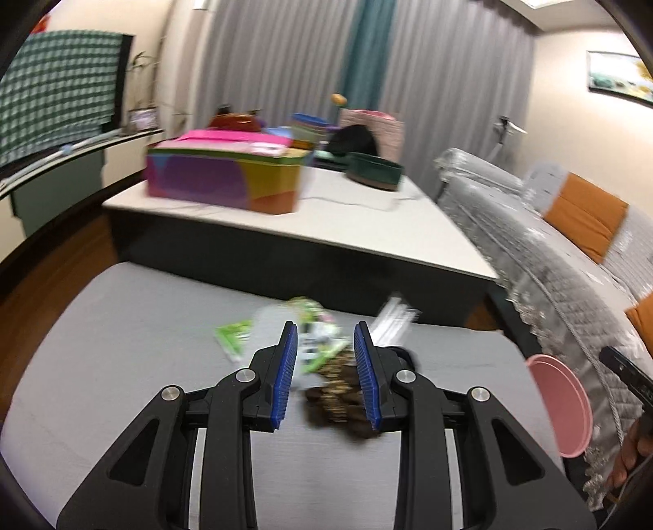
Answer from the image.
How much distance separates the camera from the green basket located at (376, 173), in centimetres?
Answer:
52.9 cm
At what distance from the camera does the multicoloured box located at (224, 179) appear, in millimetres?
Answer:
281 mm
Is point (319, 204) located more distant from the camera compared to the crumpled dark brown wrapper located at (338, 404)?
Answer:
yes
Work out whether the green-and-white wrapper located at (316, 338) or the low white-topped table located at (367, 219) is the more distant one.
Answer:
the low white-topped table
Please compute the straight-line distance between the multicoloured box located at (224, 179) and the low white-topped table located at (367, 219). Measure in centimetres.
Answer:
20.5 cm
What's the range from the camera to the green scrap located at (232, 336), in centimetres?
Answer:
25.8 cm
